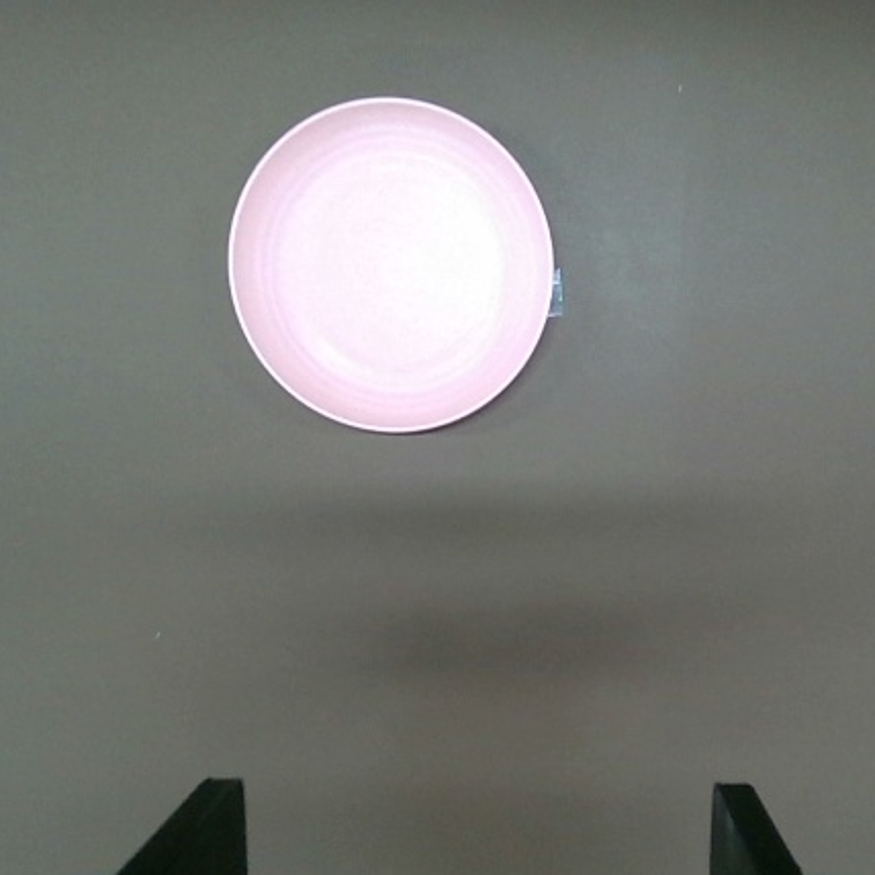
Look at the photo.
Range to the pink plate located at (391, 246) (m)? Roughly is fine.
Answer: 0.50
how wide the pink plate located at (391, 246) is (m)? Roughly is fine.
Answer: 0.20
